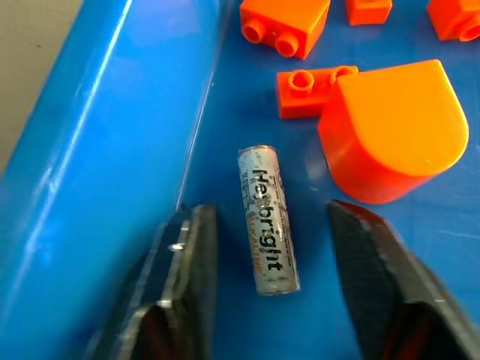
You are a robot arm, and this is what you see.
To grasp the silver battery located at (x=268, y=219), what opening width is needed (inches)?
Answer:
~0.5 in
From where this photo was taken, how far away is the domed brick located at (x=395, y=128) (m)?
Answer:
~0.078 m
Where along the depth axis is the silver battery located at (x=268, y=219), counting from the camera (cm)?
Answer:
~9.1 cm
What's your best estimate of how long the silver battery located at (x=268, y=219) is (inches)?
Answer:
~1.8 in
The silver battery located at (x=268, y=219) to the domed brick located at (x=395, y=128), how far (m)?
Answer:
~0.044 m
